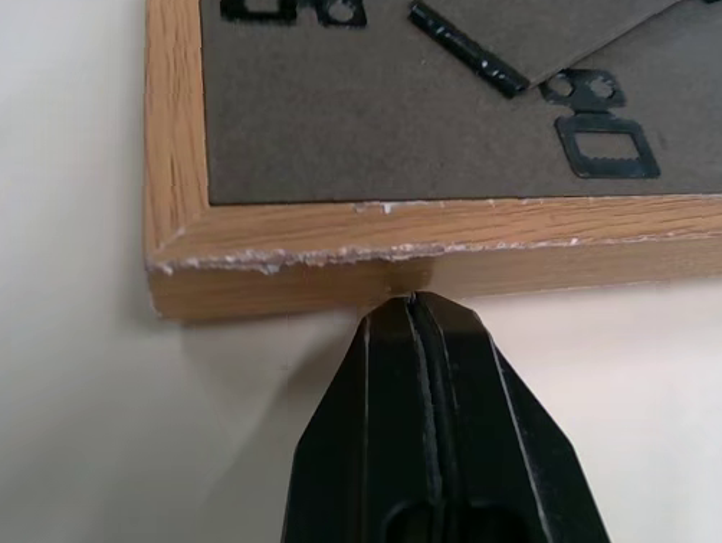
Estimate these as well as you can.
**Question:** Range to the spot at pixel (122, 265)? Tell me briefly.
**Answer:** 0.104 m from the camera.

**Question:** please estimate depth for the spot at pixel (330, 252)
Tell me briefly.
**Answer:** Close to 0.085 m.

**Question:** which one closer to camera, the spot at pixel (328, 432) or the spot at pixel (554, 147)? Answer in a sentence.
**Answer:** Pretty sure it's the spot at pixel (328, 432).

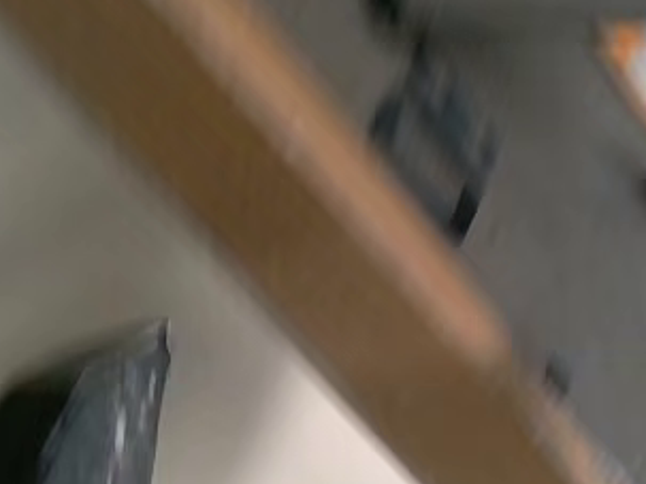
**Question:** Range to the spot at pixel (401, 333)? Tell me briefly.
**Answer:** 0.099 m from the camera.

**Question:** please estimate depth for the spot at pixel (615, 173)
Tell me briefly.
**Answer:** Close to 0.191 m.

**Question:** which one closer to camera, the spot at pixel (248, 250) or the spot at pixel (404, 3)? Answer in a sentence.
**Answer:** Pretty sure it's the spot at pixel (248, 250).

